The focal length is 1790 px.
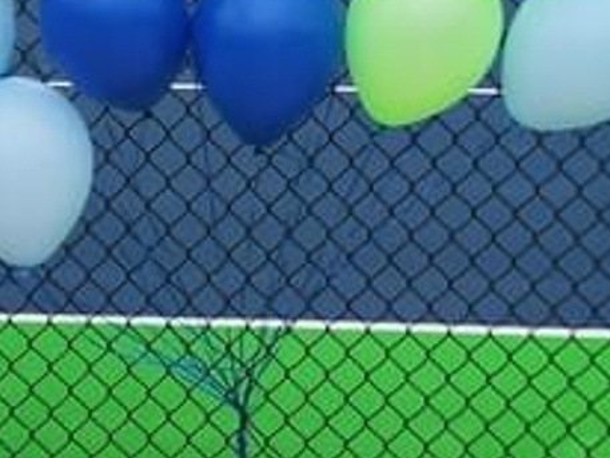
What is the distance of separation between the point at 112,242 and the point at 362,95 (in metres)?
3.17

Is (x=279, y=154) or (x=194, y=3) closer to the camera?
(x=194, y=3)

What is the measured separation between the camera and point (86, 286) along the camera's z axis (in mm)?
5791

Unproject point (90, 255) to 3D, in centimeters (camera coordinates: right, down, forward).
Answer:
(-74, 9, 613)

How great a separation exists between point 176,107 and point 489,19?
545 centimetres

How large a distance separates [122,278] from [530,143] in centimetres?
246

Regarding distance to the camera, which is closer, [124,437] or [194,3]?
[194,3]

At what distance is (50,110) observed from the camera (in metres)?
3.19

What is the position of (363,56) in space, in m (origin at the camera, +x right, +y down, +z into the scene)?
(0.10, -0.30, 3.12)

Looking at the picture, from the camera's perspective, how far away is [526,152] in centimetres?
758

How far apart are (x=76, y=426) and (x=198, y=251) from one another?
1599mm

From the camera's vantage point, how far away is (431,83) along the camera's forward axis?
312 cm

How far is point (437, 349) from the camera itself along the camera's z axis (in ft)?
17.2

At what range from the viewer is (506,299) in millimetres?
5700

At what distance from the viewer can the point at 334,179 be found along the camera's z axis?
717 centimetres

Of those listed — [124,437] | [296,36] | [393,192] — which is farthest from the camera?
[393,192]

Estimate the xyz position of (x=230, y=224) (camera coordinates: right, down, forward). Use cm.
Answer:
(-28, -1, 666)

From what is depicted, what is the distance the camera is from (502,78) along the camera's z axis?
3249mm

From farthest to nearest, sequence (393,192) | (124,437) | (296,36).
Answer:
(393,192) → (124,437) → (296,36)

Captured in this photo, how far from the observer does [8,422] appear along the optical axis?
4754mm

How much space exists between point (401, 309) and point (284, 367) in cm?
63

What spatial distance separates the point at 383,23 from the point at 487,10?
190mm

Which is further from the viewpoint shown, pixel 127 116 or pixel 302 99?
pixel 127 116
